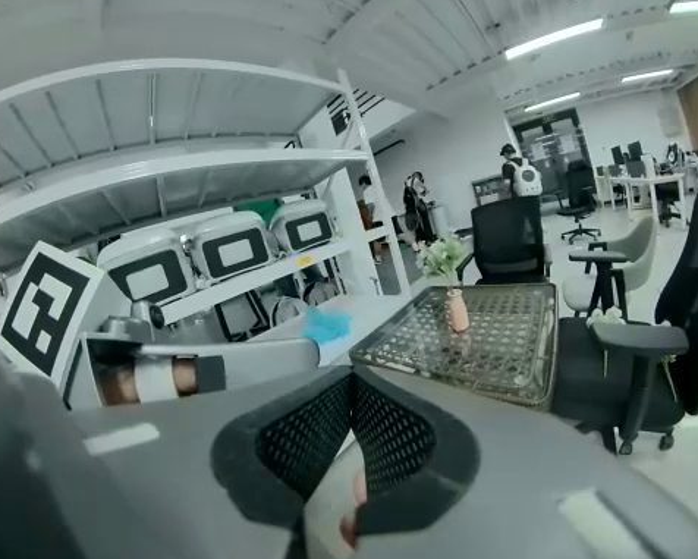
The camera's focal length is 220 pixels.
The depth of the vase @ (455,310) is 670 millimeters.
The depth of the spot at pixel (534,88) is 2537 millimeters.
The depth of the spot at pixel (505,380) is 433 millimeters.
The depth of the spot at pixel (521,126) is 3452 millimeters.
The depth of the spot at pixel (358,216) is 1593 millimeters.
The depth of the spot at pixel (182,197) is 824 millimeters.
